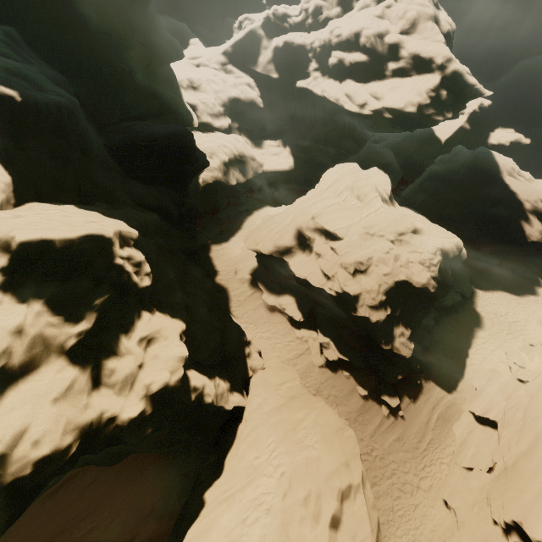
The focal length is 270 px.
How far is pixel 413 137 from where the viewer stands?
5391 cm

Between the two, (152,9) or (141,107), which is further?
(152,9)

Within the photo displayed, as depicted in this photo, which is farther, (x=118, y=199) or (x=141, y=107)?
(x=141, y=107)

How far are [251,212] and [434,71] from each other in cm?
2546

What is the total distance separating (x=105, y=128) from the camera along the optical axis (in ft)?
62.7

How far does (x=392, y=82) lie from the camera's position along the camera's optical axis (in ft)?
103

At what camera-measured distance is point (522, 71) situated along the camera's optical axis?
170 ft

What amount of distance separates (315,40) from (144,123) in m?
33.1

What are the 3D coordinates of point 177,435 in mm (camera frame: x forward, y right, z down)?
(10852, -3747, 6596)

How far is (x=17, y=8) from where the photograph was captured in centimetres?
1644

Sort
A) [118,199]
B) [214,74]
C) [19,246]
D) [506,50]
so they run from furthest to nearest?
[506,50] → [214,74] → [118,199] → [19,246]

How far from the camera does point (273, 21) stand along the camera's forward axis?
43.8 m

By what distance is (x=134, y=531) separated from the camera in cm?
1170

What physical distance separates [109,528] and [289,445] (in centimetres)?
933

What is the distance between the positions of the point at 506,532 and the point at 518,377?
388 inches

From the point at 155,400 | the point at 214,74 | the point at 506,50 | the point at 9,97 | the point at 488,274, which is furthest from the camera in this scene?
the point at 506,50

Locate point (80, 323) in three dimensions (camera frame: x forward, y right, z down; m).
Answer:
(7.86, -5.51, 1.53)

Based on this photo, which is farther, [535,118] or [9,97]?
[535,118]

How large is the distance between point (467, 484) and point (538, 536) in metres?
3.89

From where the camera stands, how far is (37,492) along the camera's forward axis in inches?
254

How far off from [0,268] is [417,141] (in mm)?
63441

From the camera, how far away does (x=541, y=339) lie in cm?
2084

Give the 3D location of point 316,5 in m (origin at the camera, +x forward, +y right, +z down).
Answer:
(41.47, 6.93, -40.63)
